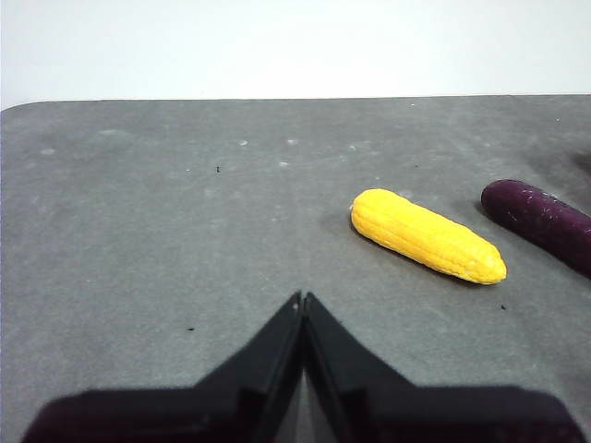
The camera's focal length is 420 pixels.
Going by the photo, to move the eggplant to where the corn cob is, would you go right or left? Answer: left
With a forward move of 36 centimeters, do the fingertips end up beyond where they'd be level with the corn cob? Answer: yes
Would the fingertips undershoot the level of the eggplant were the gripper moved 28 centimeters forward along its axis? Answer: no
